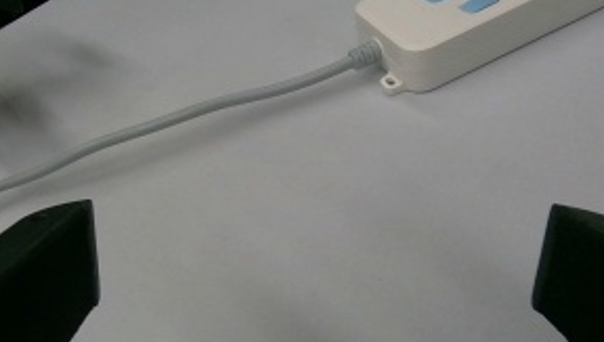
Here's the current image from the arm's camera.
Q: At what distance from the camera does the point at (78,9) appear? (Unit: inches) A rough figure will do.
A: Approximately 19 in.
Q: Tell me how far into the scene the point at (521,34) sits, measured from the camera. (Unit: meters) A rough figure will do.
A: I'd say 0.25 m.
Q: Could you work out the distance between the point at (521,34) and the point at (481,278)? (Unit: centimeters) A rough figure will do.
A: Around 14 cm.
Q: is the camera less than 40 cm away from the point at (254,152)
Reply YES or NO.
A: YES.
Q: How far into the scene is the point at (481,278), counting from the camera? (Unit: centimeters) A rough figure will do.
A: I'd estimate 18 cm.
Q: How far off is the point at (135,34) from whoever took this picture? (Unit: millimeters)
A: About 399 mm from the camera.
